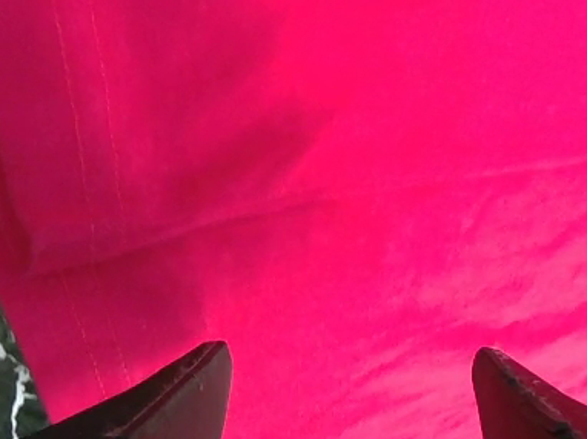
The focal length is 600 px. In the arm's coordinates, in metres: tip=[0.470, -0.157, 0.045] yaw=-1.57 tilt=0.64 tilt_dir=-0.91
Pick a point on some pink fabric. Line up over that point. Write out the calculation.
Pink fabric: at (361, 146)
Going straight down, the gripper lands at: (301, 308)
Error right in the image ≈ 0.017 m
Error up in the image ≈ 0.046 m
Image right, in the arm's axes = (cos(yaw), sin(yaw)) = (cos(-1.57), sin(-1.57)) = (0.001, -1.000)
Image up, in the arm's axes = (-sin(yaw), cos(yaw)) = (1.000, 0.001)
Move = error right * image right + error up * image up = 0.017 * (0.001, -1.000) + 0.046 * (1.000, 0.001) = (0.046, -0.017) m
Goal = tip + move = (0.470, -0.157) + (0.046, -0.017) = (0.516, -0.174) m
Length of the move = sqrt(0.046^2 + (-0.017)^2) = 0.049 m
Lined up to begin with (within 0.02 m)? 0.049 >= 0.02, so no
